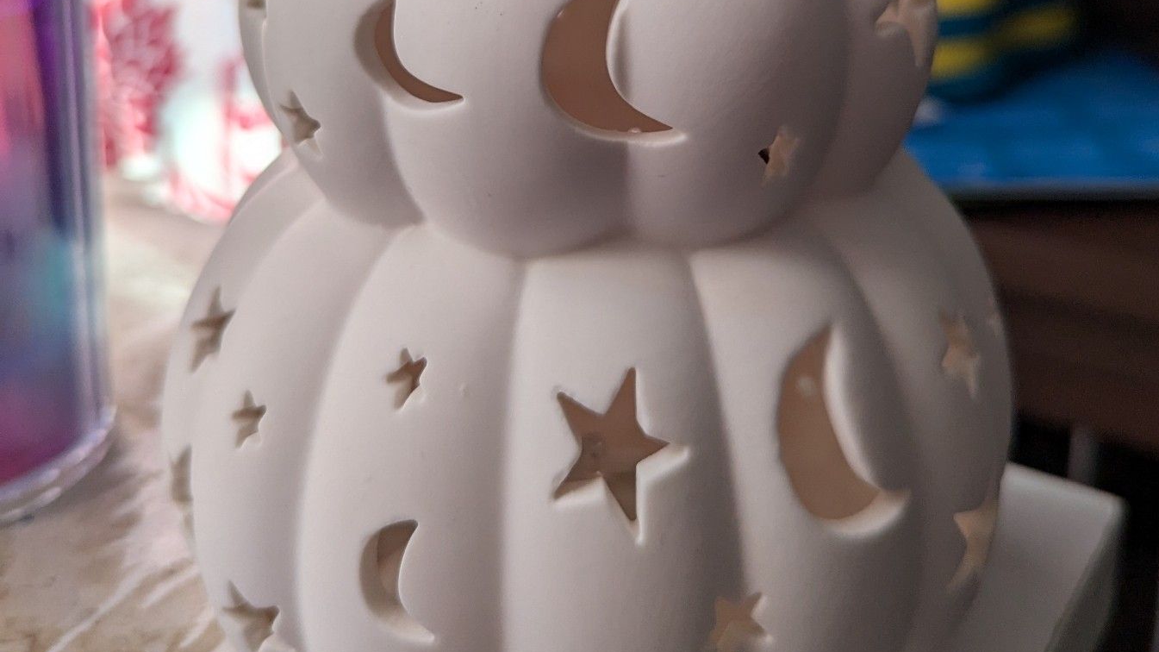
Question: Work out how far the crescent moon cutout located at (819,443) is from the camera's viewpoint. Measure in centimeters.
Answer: 27.1

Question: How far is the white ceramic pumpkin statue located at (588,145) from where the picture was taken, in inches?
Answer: 9.8

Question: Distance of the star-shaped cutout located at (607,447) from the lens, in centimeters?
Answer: 25.8

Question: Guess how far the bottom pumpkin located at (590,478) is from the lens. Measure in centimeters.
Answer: 25.5

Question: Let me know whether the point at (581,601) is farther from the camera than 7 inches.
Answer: Yes

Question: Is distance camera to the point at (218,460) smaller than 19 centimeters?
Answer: No

